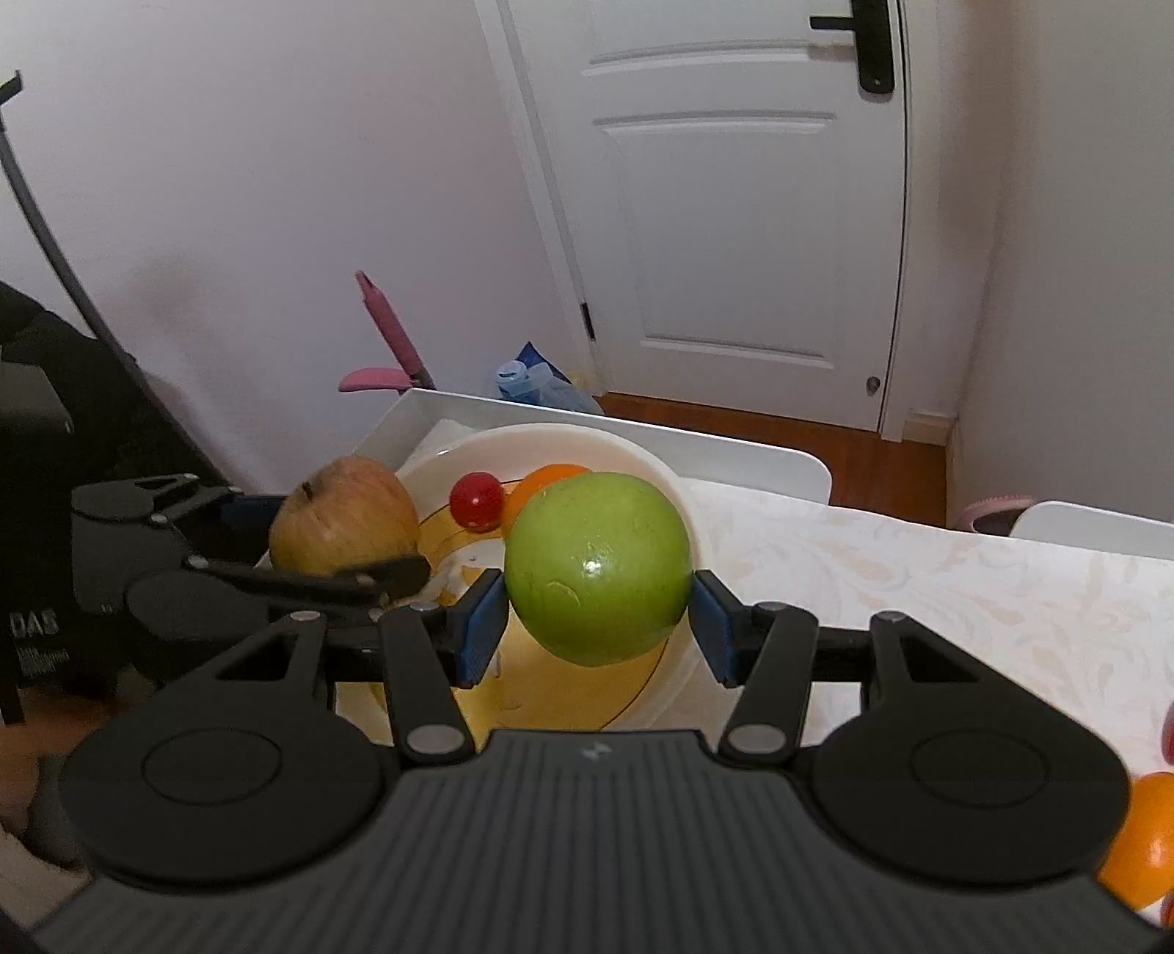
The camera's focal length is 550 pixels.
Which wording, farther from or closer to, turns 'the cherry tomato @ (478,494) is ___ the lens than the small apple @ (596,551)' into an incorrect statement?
closer to

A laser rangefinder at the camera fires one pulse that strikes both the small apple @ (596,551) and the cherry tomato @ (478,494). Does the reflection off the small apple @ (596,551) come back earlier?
yes

